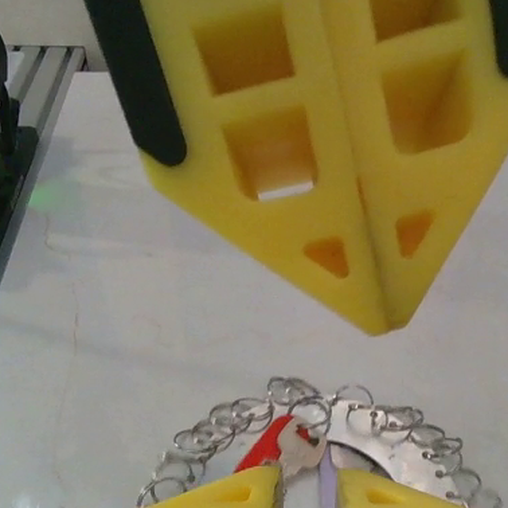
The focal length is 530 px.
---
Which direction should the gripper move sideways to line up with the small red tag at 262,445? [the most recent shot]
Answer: left
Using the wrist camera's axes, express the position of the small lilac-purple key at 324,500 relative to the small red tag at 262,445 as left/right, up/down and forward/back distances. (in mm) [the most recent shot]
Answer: 31 mm to the right; 24 mm down; 13 mm back
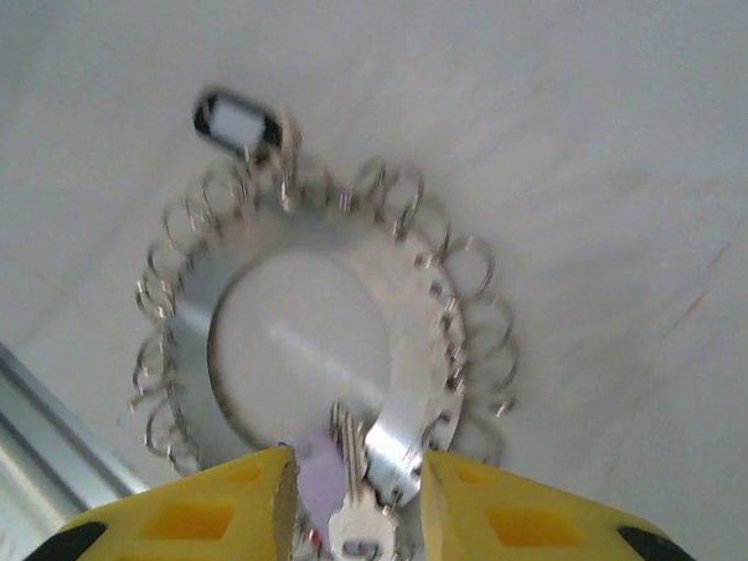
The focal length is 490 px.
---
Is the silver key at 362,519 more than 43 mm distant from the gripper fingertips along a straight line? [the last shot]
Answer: yes
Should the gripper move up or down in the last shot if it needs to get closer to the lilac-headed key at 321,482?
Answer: down
